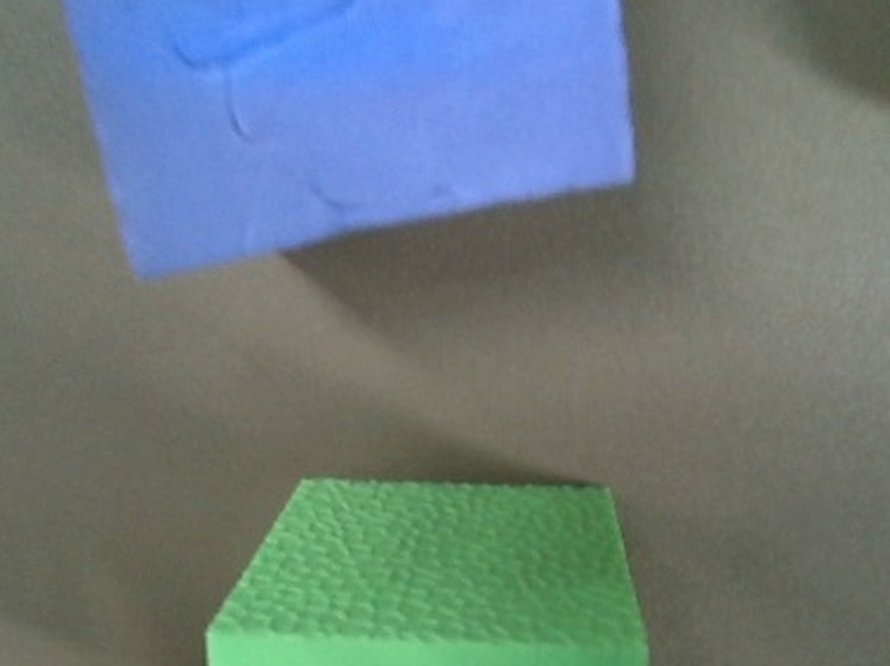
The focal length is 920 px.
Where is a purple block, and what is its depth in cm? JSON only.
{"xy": [326, 50], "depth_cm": 10.1}
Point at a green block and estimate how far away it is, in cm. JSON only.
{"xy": [432, 650], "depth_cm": 12.2}
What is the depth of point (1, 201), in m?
0.165
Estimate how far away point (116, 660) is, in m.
0.193
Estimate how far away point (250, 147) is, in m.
0.104
